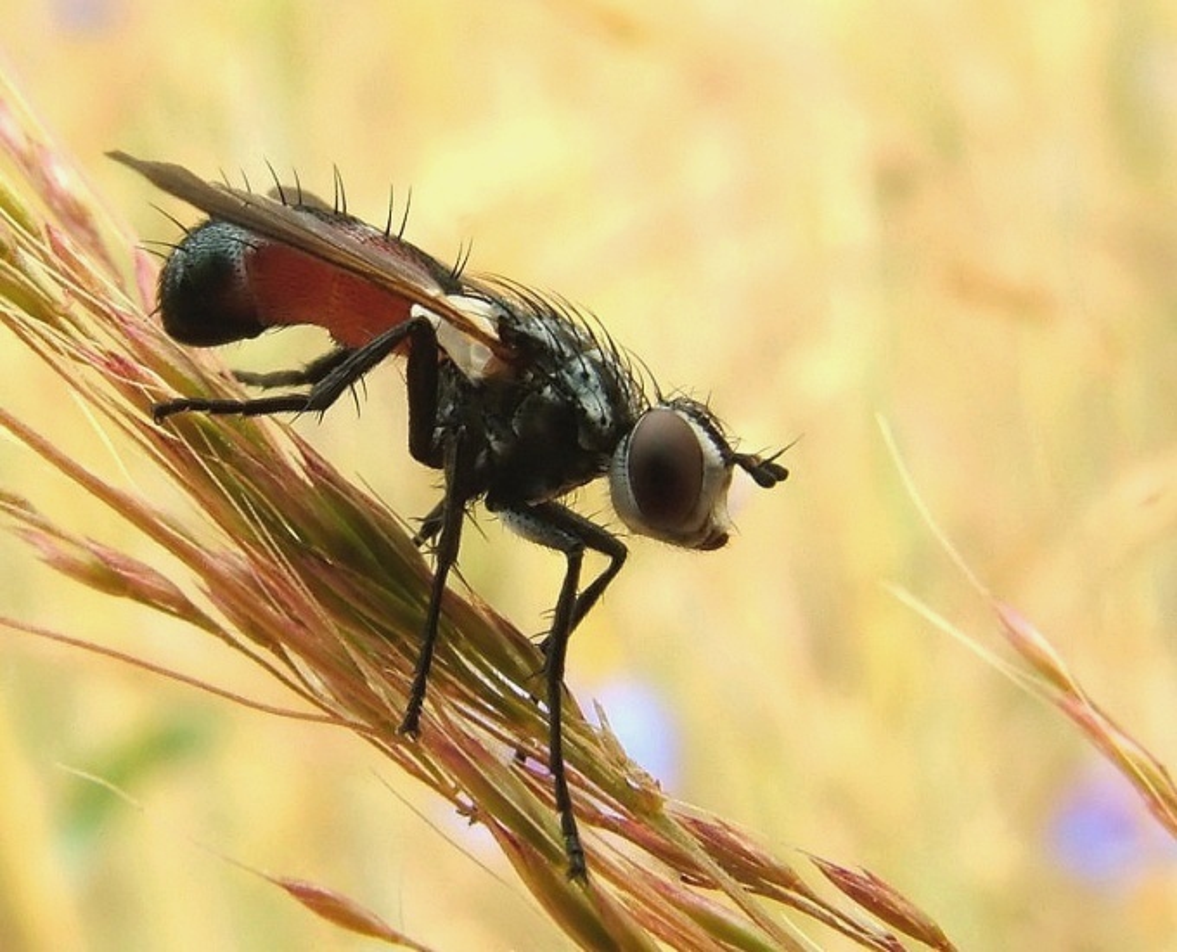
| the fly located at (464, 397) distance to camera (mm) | 35 |
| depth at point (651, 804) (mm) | 25 |
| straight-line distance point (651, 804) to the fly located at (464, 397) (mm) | 12 |
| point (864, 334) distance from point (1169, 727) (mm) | 10 |
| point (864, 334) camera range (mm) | 45 |
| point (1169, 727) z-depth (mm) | 45 |
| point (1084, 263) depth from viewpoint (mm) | 45 |
